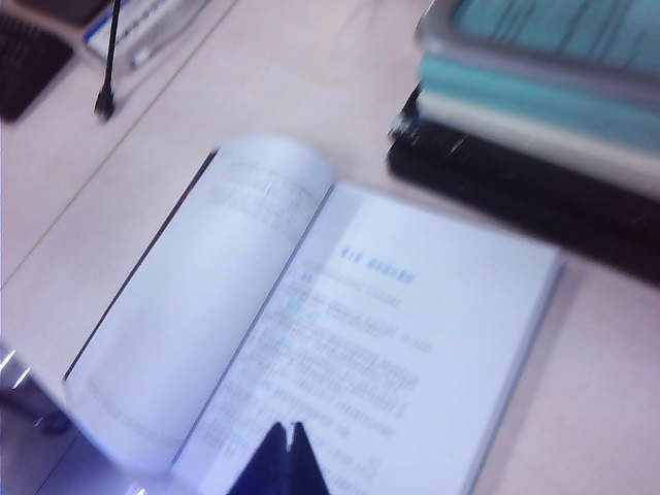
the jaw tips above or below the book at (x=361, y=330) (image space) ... below
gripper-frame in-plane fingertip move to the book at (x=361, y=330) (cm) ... 2.3 to the right, then 14.8 down
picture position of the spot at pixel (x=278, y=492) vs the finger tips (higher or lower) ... lower
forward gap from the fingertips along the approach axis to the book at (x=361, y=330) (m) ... 0.195
